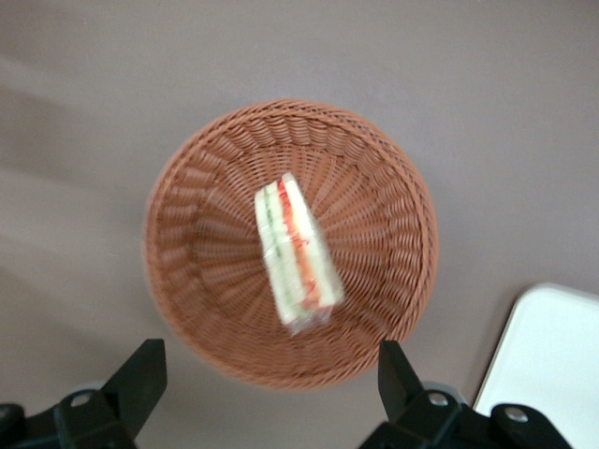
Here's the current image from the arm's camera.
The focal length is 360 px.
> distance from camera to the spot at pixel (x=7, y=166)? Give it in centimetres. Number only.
40
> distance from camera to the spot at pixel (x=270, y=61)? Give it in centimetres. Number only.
38
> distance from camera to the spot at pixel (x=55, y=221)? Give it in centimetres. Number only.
41
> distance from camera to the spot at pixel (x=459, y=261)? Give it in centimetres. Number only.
41
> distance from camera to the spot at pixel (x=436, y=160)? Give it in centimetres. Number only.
39
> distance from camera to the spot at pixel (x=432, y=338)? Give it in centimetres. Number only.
42
